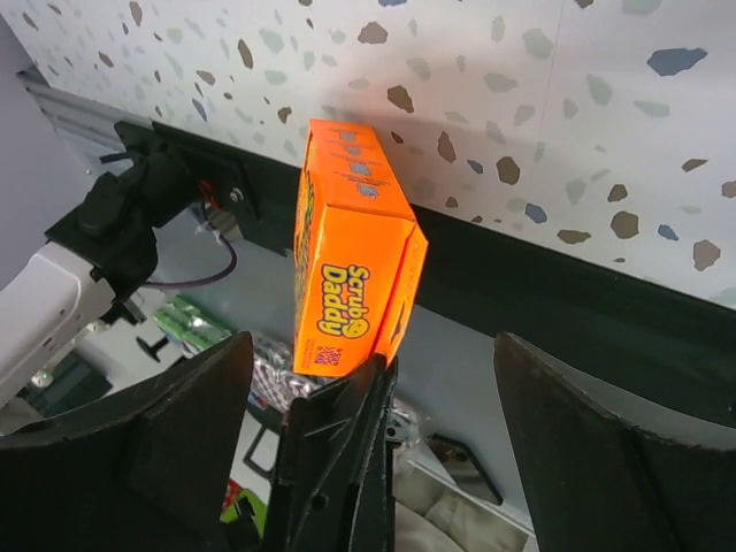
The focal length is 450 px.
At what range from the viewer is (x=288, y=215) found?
433 mm

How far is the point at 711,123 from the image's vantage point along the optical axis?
19.1 cm

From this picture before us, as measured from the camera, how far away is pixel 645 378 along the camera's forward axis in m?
0.31

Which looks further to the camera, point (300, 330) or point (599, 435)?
point (300, 330)

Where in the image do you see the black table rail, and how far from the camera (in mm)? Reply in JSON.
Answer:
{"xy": [552, 288], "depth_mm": 306}

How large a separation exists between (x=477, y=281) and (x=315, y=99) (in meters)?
0.18

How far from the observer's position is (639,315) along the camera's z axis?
0.922 ft

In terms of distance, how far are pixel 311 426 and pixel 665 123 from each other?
23.8cm

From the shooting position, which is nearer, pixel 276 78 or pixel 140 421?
pixel 140 421

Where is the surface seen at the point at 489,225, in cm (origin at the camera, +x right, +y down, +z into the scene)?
(7.5, -3.8, 30.4)

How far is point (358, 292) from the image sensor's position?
21.1 cm

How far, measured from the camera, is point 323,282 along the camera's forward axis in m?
0.21

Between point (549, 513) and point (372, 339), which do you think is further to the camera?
point (372, 339)

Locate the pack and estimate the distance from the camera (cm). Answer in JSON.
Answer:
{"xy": [345, 265], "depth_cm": 20.1}

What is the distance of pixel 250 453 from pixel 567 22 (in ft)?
7.14

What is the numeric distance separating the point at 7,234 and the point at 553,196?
70.3cm

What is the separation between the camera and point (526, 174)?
0.26 meters

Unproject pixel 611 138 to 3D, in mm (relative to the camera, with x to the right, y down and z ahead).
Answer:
(114, -70, 219)

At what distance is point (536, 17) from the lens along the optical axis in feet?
0.66
